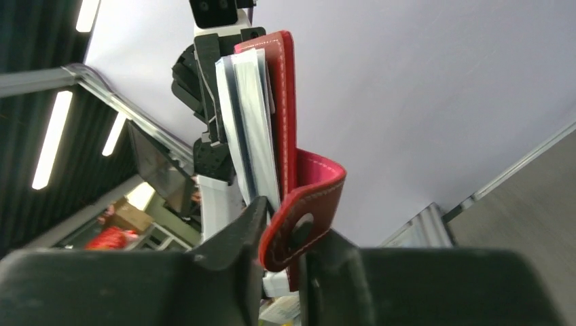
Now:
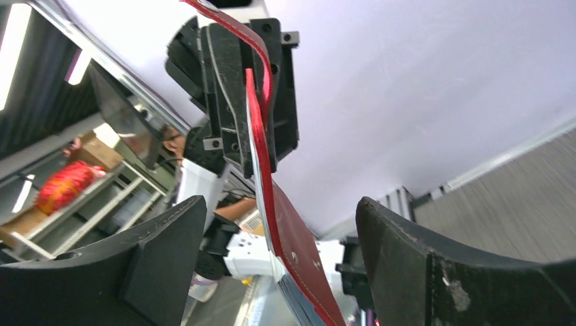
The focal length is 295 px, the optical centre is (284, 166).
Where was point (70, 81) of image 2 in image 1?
[104, 152]
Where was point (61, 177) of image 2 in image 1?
[97, 244]
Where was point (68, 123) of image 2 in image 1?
[102, 192]
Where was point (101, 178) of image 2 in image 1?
[134, 242]
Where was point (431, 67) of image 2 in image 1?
[436, 83]
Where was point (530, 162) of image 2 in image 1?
[555, 155]
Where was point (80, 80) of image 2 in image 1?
[112, 150]
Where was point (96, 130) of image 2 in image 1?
[128, 195]
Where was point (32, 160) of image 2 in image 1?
[70, 231]
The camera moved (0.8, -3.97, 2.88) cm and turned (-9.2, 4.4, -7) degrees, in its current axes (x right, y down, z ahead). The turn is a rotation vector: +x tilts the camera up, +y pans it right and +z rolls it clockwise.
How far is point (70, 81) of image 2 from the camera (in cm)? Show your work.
In image 1: (104, 152)
Lens distortion: small
Corrected for the turn = (104, 152) rotated by (9.2, -4.4, 7) degrees = (72, 76)
Disparity in y = 76 - 81 = -5 px, too small to triangulate
Estimated depth ≈ 345.5 cm
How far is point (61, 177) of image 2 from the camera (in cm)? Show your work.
In image 1: (97, 244)
Lens distortion: small
Corrected for the turn = (97, 244) rotated by (9.2, -4.4, 7) degrees = (63, 173)
Disparity in y = 173 - 177 = -4 px, too small to triangulate
Estimated depth ≈ 337.1 cm
